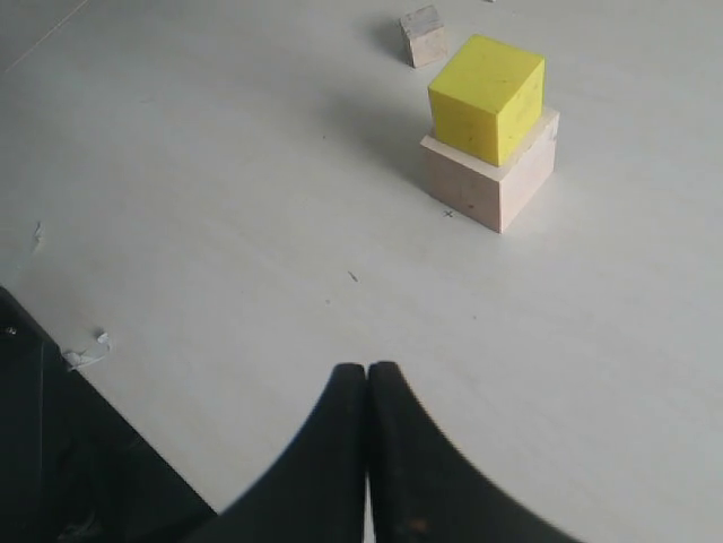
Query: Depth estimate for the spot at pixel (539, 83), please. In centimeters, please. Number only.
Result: 41.0
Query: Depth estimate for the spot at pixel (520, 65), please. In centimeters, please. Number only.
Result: 39.9
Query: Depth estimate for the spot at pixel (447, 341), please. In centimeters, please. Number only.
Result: 45.8
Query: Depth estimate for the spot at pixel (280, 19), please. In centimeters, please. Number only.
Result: 71.2
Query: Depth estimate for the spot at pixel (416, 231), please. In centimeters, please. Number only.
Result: 51.6
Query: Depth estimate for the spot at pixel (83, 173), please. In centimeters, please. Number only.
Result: 65.2
